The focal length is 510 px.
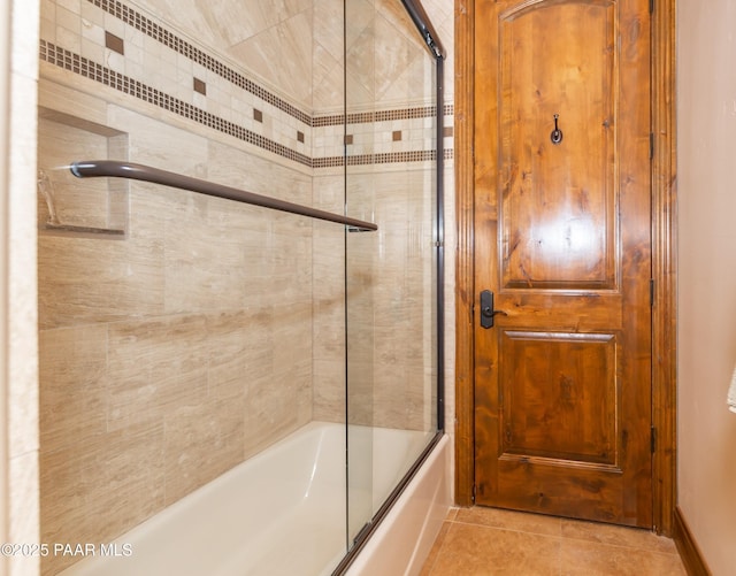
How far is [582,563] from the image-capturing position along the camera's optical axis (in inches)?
72.4

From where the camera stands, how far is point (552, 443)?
222 centimetres

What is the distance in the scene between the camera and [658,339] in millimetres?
2078

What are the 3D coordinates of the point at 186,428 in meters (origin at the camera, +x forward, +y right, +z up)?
(1.54, -0.55, -0.43)

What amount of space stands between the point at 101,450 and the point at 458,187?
1718 mm

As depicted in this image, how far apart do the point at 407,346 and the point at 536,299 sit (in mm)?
641

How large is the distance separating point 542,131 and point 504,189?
289 mm

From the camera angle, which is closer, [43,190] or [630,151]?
[43,190]

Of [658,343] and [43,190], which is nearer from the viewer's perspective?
[43,190]

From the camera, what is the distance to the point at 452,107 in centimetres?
230

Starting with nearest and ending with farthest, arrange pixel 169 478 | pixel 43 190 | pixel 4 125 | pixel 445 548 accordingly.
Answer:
pixel 4 125, pixel 43 190, pixel 169 478, pixel 445 548

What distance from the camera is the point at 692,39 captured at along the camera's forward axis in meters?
1.79

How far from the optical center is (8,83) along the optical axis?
1.34 feet

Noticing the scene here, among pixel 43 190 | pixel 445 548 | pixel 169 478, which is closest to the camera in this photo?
pixel 43 190

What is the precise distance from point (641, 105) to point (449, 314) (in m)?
1.18

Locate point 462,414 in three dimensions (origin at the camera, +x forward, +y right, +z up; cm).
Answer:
(230, 43, -57)

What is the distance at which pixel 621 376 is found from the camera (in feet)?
7.04

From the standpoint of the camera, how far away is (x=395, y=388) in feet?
6.19

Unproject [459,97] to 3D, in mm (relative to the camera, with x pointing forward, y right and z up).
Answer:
(2287, 413, 862)

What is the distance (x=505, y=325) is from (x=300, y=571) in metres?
1.37

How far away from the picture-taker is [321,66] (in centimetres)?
210

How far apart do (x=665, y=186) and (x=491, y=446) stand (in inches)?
51.9

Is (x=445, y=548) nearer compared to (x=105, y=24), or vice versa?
(x=105, y=24)
